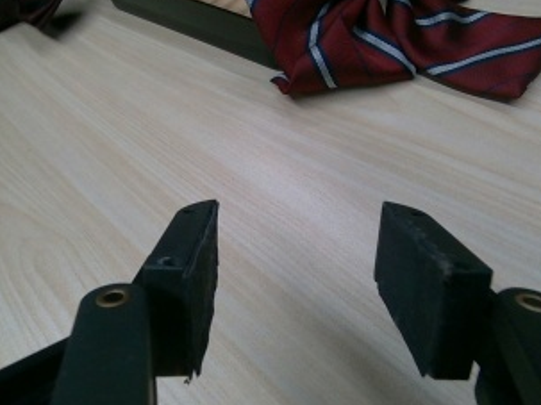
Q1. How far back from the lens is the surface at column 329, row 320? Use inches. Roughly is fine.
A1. Depth: 6 inches.

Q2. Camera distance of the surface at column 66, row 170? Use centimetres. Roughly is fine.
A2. The camera is 21 centimetres from the surface at column 66, row 170.

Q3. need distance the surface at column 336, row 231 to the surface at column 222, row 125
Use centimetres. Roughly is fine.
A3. Around 9 centimetres.

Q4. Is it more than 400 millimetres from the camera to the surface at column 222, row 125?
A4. no

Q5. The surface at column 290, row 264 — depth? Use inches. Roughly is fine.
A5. About 6 inches from the camera.

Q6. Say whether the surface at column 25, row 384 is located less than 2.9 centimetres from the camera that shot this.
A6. no

